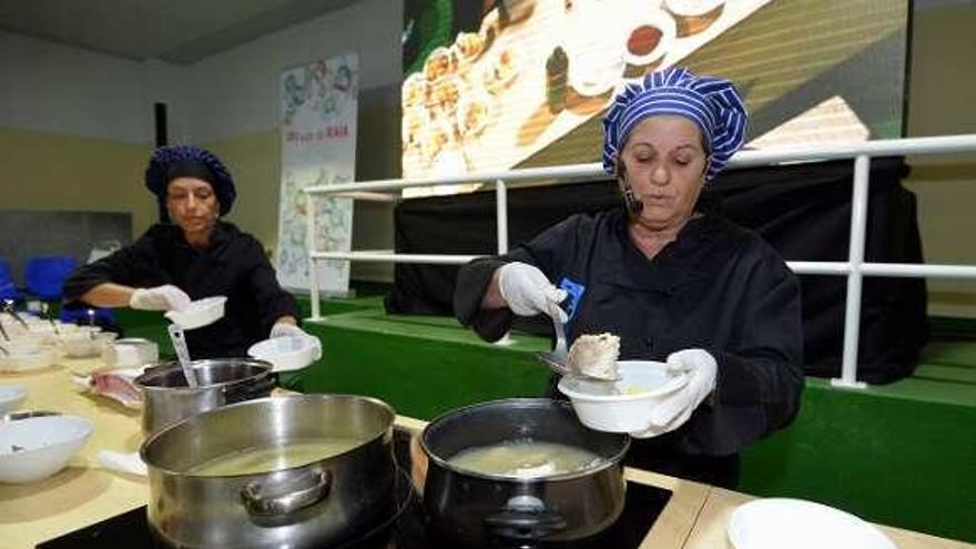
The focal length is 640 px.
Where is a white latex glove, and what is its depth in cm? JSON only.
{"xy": [683, 395], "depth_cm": 85.6}
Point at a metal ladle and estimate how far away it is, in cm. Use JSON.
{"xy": [563, 353], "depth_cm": 107.8}
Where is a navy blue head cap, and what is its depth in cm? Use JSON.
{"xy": [681, 102], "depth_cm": 111.7}
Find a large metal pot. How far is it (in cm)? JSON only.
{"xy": [206, 392], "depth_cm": 95.7}
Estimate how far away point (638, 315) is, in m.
1.165
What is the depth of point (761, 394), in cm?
97.6
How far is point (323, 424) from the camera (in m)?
0.922
